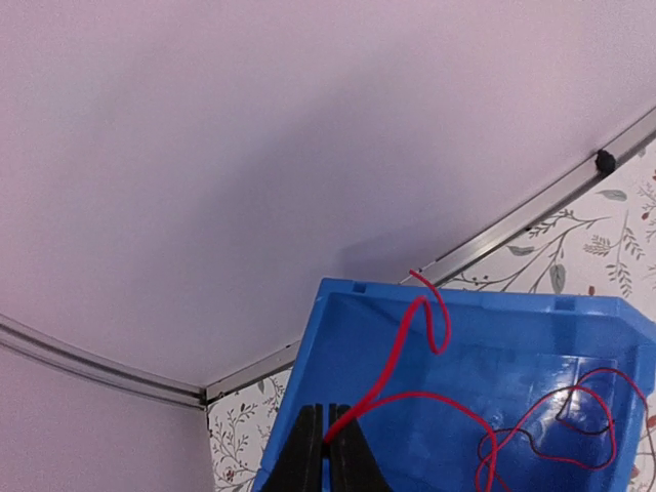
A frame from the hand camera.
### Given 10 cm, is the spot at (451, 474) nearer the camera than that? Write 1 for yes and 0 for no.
0

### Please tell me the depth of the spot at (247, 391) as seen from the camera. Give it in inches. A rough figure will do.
Roughly 16 in.

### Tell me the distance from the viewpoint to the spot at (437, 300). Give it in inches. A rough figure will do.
Roughly 8 in.

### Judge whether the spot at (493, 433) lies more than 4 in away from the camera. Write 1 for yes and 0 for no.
1

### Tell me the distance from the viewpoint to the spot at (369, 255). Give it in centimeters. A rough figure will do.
Roughly 33 cm.

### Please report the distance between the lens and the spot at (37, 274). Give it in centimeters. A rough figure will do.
Roughly 26 cm.

